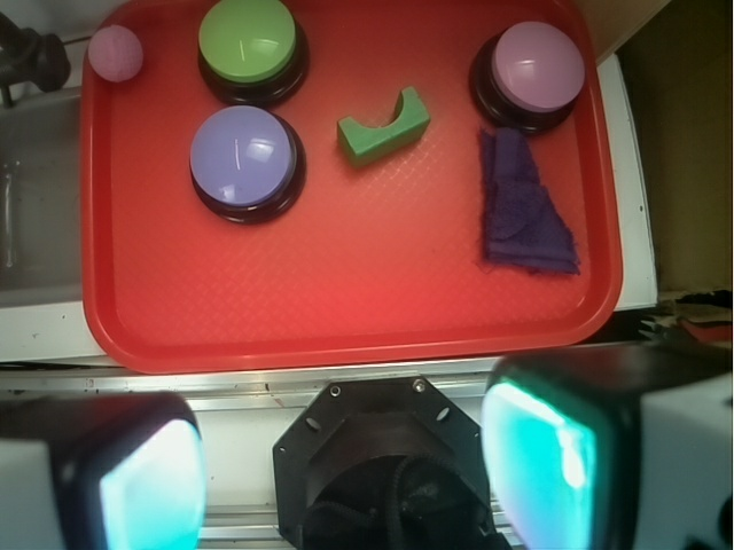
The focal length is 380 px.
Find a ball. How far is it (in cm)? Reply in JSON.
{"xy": [116, 54], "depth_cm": 27.2}
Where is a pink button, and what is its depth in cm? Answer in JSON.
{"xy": [536, 71], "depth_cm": 28.8}
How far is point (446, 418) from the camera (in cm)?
28.1
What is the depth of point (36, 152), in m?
0.32
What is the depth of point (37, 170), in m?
0.32
